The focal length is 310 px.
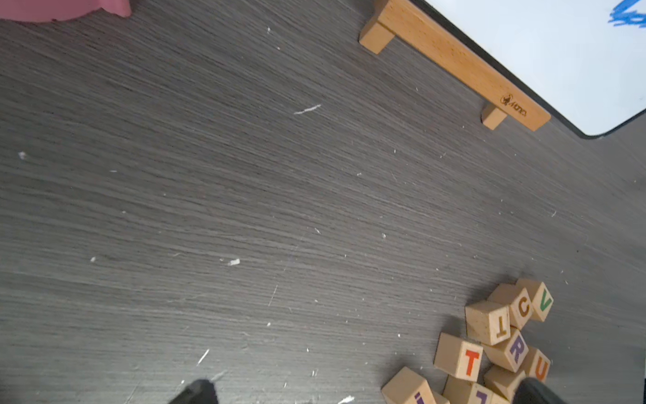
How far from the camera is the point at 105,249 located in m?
0.187

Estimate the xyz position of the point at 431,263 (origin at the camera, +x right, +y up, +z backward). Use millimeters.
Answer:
(104, -55, -283)

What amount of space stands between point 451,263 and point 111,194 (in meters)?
0.273

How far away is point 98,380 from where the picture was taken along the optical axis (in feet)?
0.590

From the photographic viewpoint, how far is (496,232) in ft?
1.065

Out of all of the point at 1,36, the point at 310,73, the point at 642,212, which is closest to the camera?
the point at 1,36

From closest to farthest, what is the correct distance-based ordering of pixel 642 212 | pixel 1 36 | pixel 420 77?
pixel 1 36 < pixel 420 77 < pixel 642 212

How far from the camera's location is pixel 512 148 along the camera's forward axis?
0.346 m

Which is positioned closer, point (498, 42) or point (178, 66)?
point (178, 66)

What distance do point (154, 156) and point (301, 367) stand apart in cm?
16.4

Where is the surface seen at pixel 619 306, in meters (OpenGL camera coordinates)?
(0.476, -0.157, -0.437)

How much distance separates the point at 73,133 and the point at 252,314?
0.458 ft

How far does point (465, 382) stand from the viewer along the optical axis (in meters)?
0.261

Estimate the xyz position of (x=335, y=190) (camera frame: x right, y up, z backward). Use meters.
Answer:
(0.012, 0.008, -0.248)

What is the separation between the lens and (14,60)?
0.181 meters

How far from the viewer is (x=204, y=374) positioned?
0.200 meters

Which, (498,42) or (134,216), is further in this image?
(498,42)

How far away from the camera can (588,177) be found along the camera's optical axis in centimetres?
41.8

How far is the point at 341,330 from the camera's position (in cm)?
23.9

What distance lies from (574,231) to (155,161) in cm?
49.0

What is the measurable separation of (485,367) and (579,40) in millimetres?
296

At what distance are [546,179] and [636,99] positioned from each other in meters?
0.115
